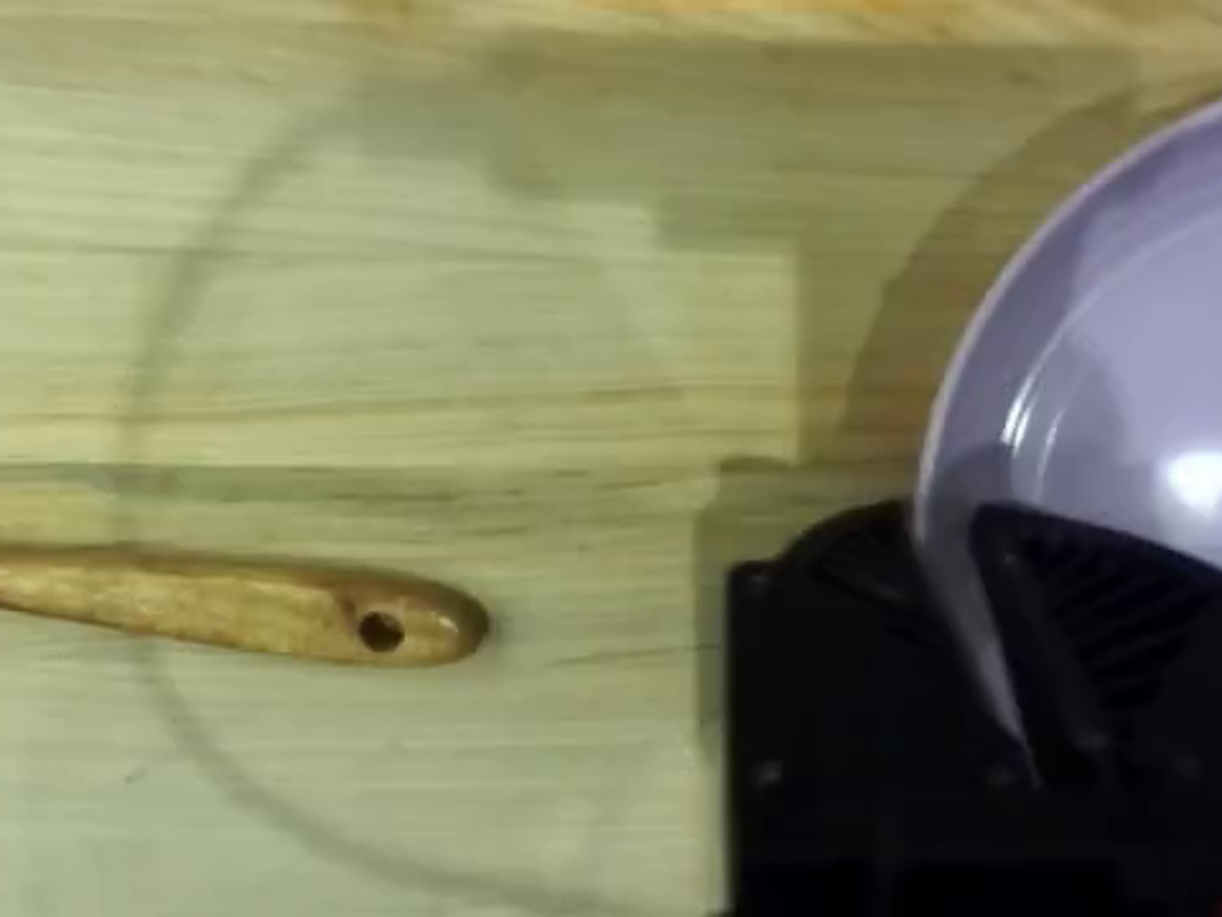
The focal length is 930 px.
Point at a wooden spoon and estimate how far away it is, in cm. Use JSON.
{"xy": [296, 610], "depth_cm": 20.1}
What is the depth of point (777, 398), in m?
0.21
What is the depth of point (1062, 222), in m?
0.19
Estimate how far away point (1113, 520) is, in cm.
20.5
